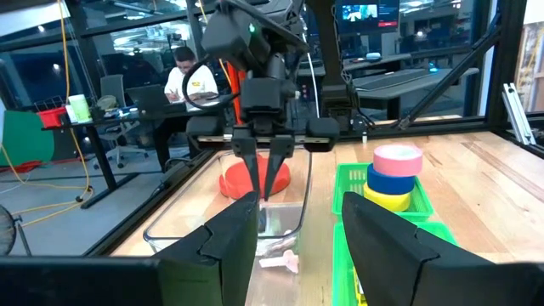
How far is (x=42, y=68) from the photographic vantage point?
362.5 cm

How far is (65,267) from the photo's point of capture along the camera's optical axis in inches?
1.38

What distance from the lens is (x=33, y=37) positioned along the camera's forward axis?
3527mm

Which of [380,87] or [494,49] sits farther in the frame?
[380,87]

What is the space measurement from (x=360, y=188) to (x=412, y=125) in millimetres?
393

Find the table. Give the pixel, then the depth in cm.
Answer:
[483, 189], 44.6 cm

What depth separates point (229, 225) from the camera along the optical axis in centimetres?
7.4

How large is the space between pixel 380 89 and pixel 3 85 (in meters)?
4.907

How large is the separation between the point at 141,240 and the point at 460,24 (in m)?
4.051

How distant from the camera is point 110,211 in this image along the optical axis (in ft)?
8.167

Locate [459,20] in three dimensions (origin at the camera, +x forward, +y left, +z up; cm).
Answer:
(320.6, -217.9, 159.2)

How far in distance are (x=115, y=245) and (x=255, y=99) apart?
327mm

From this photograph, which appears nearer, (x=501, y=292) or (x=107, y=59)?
(x=501, y=292)

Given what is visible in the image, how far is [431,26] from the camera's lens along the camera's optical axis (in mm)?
3244

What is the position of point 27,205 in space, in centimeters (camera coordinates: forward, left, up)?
(286.5, 260.0, -52.0)

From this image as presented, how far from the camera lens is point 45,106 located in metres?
3.567

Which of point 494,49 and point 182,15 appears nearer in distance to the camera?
point 494,49

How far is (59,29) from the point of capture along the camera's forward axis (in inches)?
137.15
